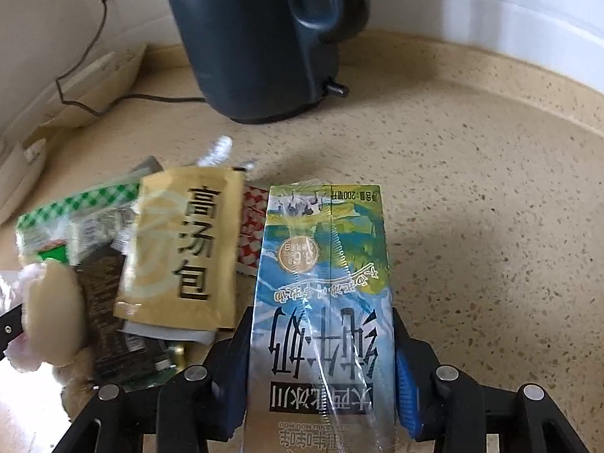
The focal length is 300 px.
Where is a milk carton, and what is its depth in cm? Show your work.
Location: (322, 316)
Opposite edges: (249, 338), (395, 347)
Span in the image = √((395 - 249)² + (347 - 338)²) = 146 px
Actual span ≈ 4.7 cm
Depth = focal length · actual span / span in the image = 300 · 4.7 / 146 = 9.7 cm
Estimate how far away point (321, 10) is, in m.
0.175
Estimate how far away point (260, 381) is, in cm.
8.7
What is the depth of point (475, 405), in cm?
6.1
